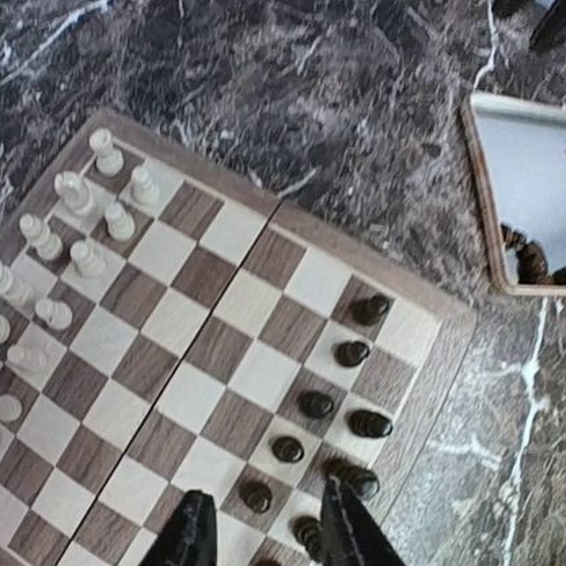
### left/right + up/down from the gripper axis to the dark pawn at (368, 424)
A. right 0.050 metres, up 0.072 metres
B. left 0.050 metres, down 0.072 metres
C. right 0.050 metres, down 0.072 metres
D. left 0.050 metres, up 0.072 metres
C

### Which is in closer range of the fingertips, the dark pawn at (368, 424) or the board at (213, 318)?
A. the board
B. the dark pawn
B

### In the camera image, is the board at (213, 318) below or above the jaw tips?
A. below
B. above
B

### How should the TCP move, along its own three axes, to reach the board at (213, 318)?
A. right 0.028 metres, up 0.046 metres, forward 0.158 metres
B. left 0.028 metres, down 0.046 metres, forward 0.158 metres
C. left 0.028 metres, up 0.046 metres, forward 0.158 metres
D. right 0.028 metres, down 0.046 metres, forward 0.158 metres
B

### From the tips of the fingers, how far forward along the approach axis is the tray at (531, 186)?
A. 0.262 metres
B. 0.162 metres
A

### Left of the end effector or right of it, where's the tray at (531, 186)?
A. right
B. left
A

